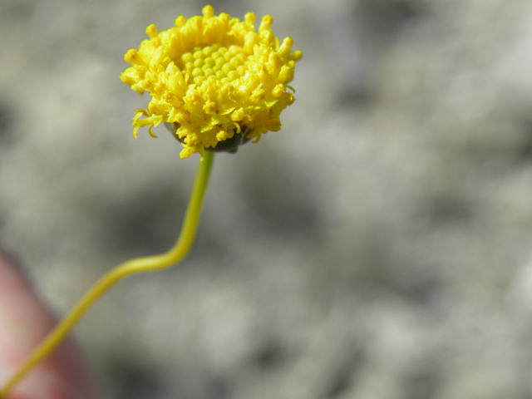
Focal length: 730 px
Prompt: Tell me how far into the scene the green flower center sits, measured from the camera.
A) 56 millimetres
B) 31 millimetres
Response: A)

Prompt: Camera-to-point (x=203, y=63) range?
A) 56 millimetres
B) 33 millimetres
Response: A)

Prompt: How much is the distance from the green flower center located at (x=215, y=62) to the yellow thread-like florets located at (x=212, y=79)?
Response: 3 millimetres

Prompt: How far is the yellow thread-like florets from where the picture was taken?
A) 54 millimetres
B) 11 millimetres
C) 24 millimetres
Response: A)

